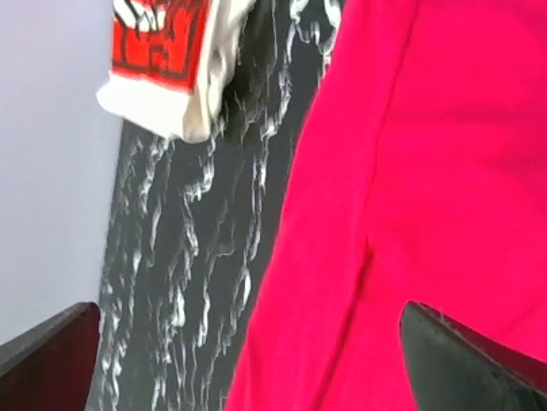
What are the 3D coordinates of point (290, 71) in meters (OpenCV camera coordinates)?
(0.013, -0.107, 0.434)

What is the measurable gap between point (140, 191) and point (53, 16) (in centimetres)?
24.5

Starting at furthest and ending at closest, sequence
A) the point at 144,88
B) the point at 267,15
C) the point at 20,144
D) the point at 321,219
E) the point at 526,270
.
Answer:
the point at 20,144 → the point at 144,88 → the point at 267,15 → the point at 321,219 → the point at 526,270

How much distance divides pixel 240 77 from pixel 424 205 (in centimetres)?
24.5

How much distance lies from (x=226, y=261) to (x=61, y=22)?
404 millimetres

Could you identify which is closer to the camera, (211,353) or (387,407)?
(387,407)

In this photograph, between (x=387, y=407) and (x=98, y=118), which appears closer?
(x=387, y=407)

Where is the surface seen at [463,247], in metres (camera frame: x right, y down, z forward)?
(0.103, 0.023, 0.290)

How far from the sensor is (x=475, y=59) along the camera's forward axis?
298 millimetres

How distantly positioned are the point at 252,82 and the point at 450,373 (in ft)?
1.295

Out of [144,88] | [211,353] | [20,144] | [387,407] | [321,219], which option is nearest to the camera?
[387,407]

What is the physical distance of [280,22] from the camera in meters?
0.447

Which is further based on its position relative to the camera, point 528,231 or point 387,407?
point 387,407

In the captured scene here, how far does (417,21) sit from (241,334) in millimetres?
290

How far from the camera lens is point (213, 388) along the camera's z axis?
1.654 feet

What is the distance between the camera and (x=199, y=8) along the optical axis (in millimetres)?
478

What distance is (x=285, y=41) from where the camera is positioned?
0.441m

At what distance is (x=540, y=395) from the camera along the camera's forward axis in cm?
8.1

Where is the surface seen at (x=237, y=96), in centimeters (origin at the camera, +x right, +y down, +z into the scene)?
(-3.3, -9.9, 49.3)

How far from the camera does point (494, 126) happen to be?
0.285 m

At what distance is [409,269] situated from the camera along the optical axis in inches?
12.46

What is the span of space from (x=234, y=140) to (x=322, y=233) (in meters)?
0.157

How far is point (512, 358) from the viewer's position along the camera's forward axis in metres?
0.099
